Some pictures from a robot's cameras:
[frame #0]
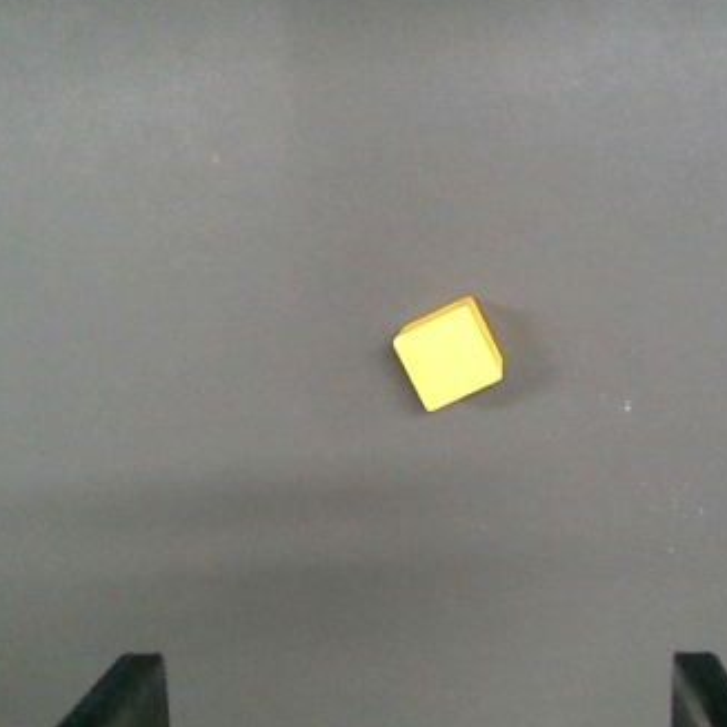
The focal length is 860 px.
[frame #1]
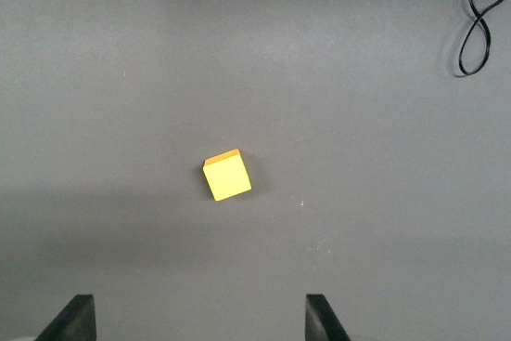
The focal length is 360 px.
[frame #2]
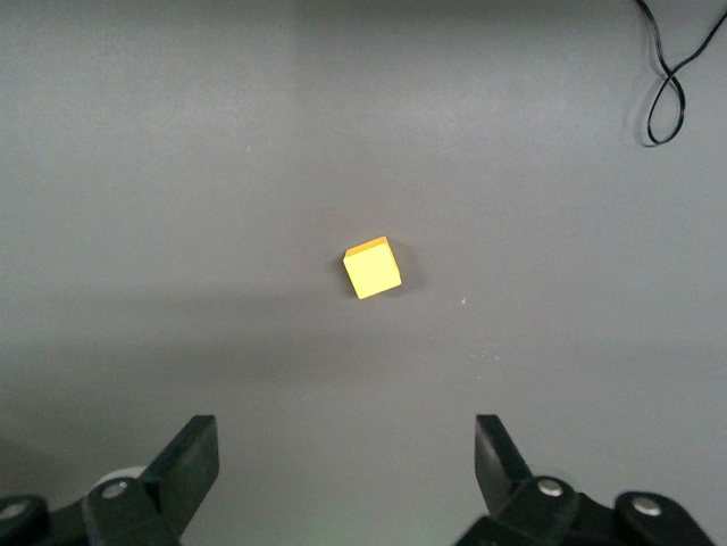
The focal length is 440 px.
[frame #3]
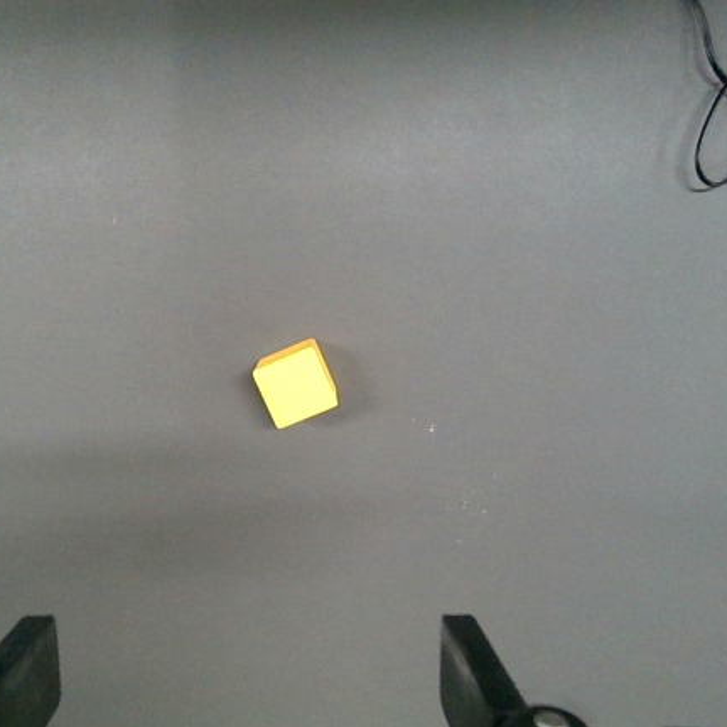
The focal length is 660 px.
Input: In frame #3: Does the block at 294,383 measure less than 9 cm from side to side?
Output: Yes.
